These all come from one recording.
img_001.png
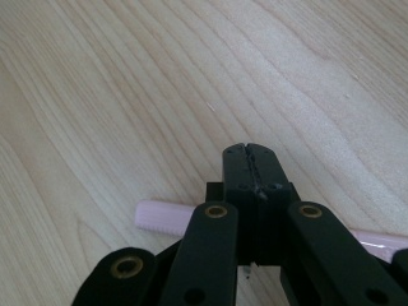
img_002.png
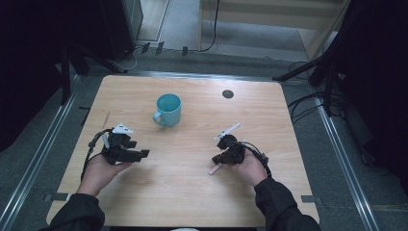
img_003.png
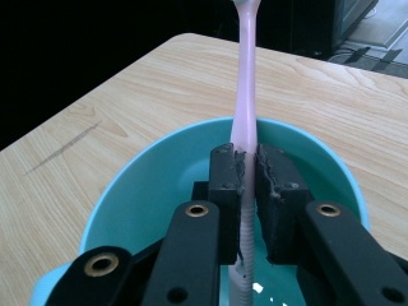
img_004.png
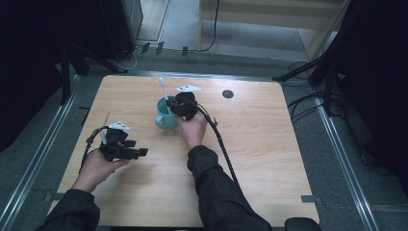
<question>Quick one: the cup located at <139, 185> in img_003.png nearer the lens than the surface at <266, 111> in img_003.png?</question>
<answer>yes</answer>
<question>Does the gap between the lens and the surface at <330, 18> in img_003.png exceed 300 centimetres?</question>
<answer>no</answer>
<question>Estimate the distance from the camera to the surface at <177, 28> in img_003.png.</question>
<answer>Looks like 111.0 centimetres.</answer>
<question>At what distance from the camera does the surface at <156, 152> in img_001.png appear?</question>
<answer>Roughly 12.5 centimetres.</answer>
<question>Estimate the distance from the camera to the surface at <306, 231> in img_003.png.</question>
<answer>About 6.6 centimetres from the camera.</answer>
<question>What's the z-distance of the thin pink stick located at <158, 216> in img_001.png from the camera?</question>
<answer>It's about 12.0 centimetres away.</answer>
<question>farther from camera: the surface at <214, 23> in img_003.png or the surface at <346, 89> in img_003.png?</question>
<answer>The more distant is the surface at <214, 23> in img_003.png.</answer>
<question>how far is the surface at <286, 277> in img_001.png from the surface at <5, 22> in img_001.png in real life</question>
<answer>About 19.3 centimetres, straight-line.</answer>
